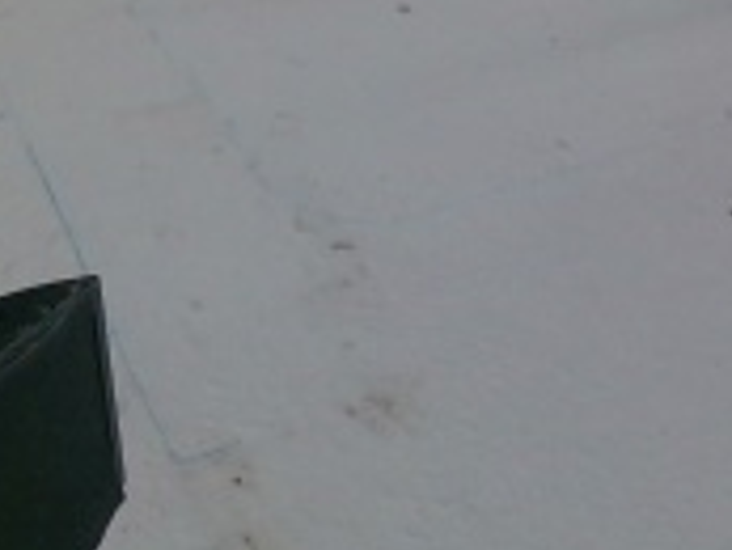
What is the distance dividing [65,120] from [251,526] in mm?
157

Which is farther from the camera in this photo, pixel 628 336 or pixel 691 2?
pixel 691 2

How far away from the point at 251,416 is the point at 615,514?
0.259 ft

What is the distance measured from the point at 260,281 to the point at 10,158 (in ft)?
0.294

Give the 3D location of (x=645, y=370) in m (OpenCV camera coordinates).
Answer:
(0.066, 0.023, 0.211)

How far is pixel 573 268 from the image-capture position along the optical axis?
0.784ft

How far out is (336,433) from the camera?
19.8 cm

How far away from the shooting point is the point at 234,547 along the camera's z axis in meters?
0.177

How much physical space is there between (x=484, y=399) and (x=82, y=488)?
125mm

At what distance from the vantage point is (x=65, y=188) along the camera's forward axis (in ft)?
0.856

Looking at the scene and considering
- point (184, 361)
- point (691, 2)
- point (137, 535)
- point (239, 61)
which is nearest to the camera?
point (137, 535)

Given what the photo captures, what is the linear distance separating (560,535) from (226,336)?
0.293 feet

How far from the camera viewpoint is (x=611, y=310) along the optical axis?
227mm

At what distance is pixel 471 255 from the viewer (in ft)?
0.794

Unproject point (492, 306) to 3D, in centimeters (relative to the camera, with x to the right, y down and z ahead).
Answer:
(3.2, 0.8, 22.7)

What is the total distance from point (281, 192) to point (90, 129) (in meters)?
0.065

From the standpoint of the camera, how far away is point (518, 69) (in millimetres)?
319

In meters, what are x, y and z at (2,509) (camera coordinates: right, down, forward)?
(-0.029, 0.019, 0.078)

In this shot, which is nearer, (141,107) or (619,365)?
(619,365)

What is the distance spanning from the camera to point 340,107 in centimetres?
29.6

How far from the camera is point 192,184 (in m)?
0.263

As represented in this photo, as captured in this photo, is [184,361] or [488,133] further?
[488,133]

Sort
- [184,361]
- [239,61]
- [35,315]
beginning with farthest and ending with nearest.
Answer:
[239,61]
[184,361]
[35,315]
